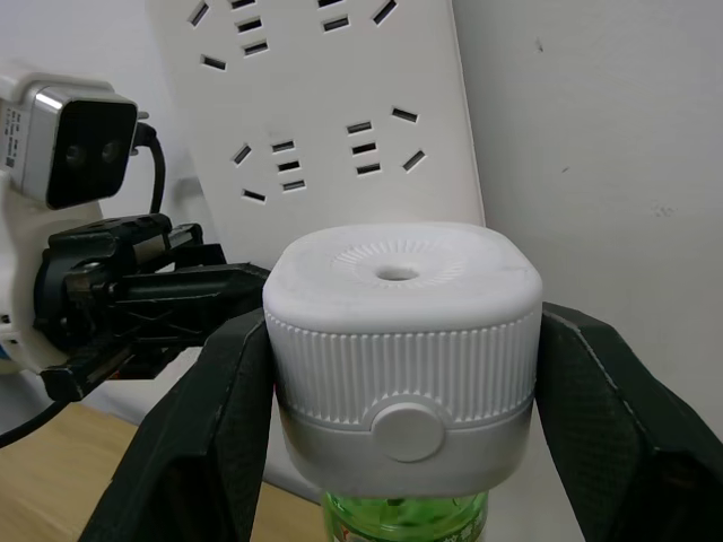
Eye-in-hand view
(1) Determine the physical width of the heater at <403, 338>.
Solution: 50 millimetres.
